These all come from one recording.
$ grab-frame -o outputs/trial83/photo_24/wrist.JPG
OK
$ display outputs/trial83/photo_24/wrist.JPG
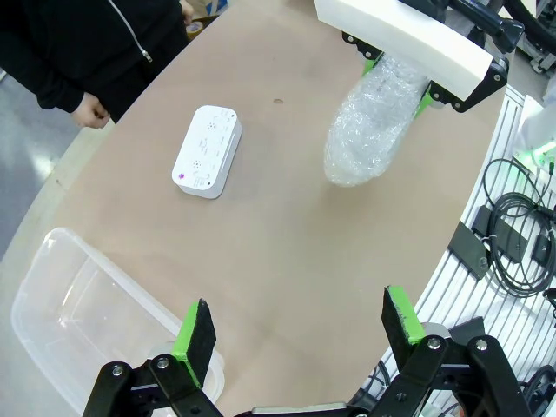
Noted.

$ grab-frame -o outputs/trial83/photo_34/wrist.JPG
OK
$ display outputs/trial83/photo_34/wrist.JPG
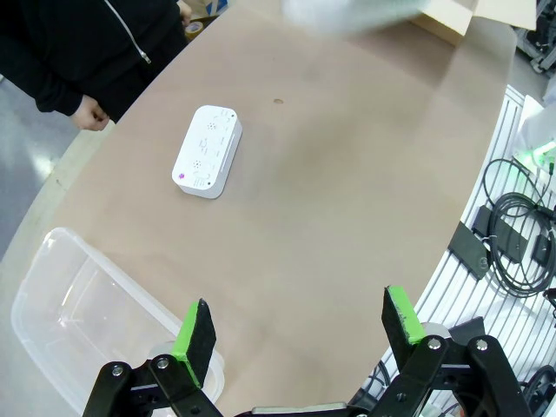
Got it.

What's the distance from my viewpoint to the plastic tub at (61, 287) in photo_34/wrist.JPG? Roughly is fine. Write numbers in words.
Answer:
seventeen inches
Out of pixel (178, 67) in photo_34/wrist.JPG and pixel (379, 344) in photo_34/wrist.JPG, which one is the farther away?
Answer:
pixel (178, 67) in photo_34/wrist.JPG
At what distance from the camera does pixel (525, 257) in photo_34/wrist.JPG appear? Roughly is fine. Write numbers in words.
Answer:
twenty-two inches
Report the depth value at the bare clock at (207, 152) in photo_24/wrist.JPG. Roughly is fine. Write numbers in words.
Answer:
eighteen inches
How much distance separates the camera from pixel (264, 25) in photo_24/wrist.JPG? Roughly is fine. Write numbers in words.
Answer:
twenty-two inches
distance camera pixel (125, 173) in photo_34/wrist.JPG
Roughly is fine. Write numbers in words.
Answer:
twenty inches
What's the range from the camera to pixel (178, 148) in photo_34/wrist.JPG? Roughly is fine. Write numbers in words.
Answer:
twenty inches
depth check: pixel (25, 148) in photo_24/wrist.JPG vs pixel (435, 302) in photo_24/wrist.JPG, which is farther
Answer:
pixel (25, 148) in photo_24/wrist.JPG
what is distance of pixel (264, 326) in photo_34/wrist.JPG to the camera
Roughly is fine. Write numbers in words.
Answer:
seventeen inches
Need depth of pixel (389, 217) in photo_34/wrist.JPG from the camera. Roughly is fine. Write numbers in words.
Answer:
eighteen inches
